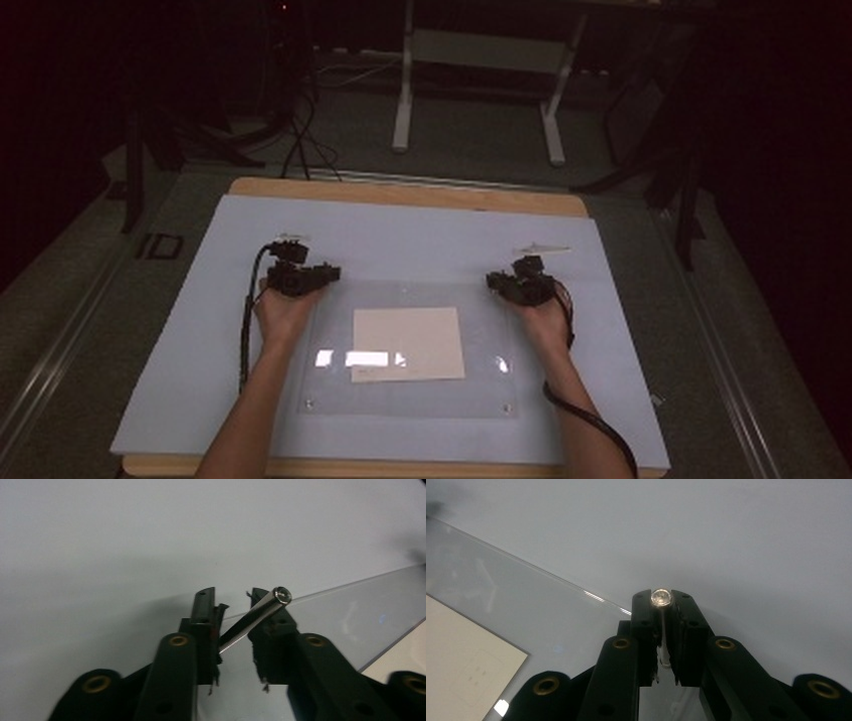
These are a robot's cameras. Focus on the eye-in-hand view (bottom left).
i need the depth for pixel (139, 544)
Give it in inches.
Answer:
5 inches
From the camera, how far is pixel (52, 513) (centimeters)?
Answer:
13 centimeters
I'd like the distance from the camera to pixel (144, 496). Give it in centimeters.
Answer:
16 centimeters
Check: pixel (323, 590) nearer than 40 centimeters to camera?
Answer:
yes
